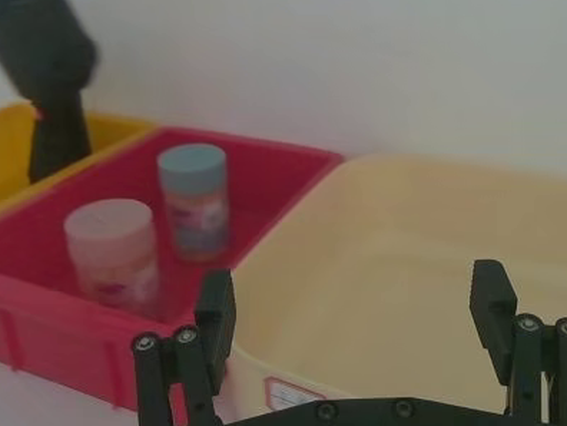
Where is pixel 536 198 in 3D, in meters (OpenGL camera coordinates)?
(0.179, 0.010, -0.386)

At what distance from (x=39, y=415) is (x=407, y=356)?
0.212m

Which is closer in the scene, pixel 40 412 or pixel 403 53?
pixel 40 412

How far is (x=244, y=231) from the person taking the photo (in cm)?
46.9

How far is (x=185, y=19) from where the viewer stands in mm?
467

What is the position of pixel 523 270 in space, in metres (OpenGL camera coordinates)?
(0.177, -0.042, -0.405)

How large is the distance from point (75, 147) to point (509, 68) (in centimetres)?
36.1

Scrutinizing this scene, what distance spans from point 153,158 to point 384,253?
0.213 m

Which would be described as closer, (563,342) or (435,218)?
(563,342)

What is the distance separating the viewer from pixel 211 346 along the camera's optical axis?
154 millimetres

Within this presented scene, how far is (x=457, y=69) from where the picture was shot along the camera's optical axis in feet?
1.260

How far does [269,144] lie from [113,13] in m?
0.183

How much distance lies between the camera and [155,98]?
52.0 cm

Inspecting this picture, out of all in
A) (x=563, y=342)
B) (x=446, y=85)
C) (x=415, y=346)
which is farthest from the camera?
(x=446, y=85)

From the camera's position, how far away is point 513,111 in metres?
0.380

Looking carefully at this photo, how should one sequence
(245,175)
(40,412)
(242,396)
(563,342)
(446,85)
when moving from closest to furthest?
(563,342) < (242,396) < (40,412) < (446,85) < (245,175)

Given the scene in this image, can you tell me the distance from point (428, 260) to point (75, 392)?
25.3cm

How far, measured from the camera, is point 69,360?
0.320 meters

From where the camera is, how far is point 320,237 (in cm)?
39.5

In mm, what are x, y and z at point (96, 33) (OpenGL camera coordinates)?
(-169, 163, -515)

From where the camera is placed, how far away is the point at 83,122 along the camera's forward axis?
0.504m

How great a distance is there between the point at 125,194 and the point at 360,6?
0.238 metres

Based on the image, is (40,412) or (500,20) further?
(500,20)
